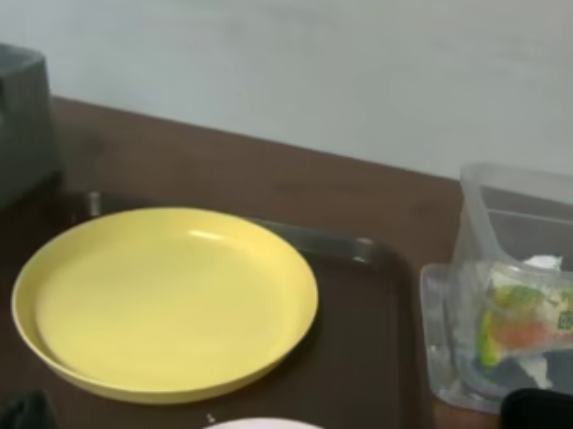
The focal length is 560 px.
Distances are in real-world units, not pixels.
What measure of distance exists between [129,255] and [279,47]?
29.4 centimetres

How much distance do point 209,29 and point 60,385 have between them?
1.365 feet

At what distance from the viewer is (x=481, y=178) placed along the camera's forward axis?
368 millimetres

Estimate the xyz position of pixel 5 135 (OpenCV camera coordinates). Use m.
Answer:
(-0.218, -0.061, 0.445)

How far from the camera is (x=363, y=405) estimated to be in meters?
0.309

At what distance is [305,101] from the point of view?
1.990 feet

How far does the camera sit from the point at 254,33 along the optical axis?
587 millimetres

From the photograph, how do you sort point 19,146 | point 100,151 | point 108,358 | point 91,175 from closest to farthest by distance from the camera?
1. point 108,358
2. point 19,146
3. point 91,175
4. point 100,151

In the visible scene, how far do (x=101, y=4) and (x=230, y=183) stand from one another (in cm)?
25.8

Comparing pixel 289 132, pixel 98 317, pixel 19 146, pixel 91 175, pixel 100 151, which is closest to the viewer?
pixel 98 317

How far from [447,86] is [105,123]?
0.370 metres

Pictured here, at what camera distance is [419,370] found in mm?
337

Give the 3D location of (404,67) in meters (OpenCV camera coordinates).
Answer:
(0.121, -0.150, 0.564)

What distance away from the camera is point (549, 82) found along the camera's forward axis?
1.751ft

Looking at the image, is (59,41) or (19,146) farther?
(59,41)

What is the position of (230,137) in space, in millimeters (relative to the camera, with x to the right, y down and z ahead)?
(-62, -86, 632)

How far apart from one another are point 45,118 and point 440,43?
374mm

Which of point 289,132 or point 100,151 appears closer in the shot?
point 100,151

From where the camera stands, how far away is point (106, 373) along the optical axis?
0.308 metres

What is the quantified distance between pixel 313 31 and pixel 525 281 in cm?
37.1

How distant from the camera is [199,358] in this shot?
326mm

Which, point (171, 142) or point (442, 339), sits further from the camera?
point (171, 142)

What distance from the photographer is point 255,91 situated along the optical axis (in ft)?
2.021
